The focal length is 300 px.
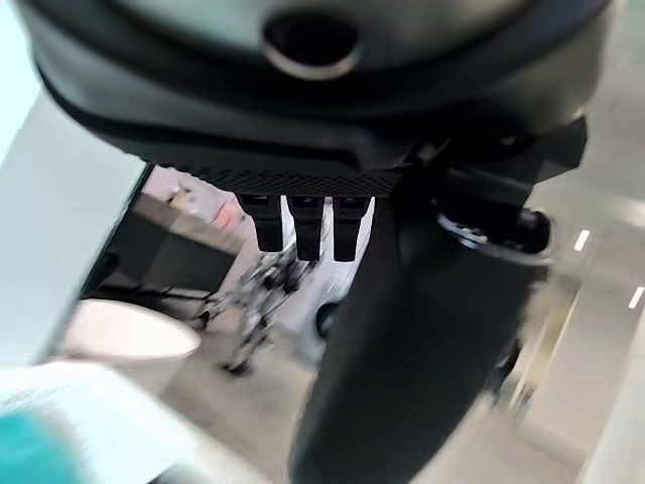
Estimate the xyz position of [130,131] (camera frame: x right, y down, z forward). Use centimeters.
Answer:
(-4.0, -2.4, 5.9)

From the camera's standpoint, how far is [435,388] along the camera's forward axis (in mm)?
75

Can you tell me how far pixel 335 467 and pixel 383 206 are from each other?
0.263 feet

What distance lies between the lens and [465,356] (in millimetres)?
71

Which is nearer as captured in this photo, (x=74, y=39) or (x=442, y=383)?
(x=74, y=39)

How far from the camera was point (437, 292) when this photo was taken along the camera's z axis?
65 mm

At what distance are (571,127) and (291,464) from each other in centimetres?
12.5

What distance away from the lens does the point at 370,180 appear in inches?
3.06

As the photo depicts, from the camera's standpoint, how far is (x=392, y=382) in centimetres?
7.7

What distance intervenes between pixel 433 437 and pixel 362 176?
7.2 cm

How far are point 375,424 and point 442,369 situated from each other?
0.085 ft

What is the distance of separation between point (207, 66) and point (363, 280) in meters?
0.05

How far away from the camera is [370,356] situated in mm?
75

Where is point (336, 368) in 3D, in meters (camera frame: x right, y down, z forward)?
(0.000, 0.031, 0.083)

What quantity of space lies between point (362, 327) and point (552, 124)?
0.191 ft

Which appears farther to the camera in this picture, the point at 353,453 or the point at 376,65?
the point at 353,453

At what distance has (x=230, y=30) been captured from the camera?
0.05 m

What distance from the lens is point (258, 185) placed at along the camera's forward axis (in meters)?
0.09

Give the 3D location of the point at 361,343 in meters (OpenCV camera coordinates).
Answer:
(0.006, 0.022, 0.076)

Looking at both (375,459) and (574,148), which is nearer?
(574,148)

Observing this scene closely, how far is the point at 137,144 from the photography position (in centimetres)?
6.2
